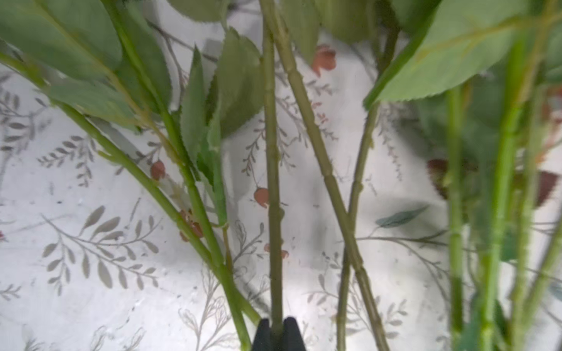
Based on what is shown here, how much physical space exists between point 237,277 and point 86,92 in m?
0.106

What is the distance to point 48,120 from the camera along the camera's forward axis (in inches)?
5.27

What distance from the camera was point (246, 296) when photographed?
0.132m

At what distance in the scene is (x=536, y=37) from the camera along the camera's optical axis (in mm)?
83

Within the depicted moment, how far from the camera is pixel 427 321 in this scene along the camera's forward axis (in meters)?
0.134

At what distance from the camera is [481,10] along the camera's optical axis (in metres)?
0.081

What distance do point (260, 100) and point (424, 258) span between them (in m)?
0.114

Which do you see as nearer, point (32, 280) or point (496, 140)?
point (496, 140)

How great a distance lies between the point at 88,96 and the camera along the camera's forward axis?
0.377 feet

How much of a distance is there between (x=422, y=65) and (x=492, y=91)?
3.1 centimetres

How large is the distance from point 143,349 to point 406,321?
0.136 m

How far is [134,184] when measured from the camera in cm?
13.3

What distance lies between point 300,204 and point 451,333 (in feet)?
0.320

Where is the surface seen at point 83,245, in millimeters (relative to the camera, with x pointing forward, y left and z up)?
(131, 102, -34)

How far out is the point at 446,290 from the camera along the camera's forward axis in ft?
0.442

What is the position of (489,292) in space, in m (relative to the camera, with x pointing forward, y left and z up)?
(0.101, -0.081, -0.043)

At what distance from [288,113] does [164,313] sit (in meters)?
0.116

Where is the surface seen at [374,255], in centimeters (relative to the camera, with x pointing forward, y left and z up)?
(13.5, -4.8, -3.9)

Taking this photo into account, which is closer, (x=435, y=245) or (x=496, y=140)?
(x=496, y=140)

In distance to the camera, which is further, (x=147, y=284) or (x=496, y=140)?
(x=147, y=284)

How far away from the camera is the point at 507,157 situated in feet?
0.304
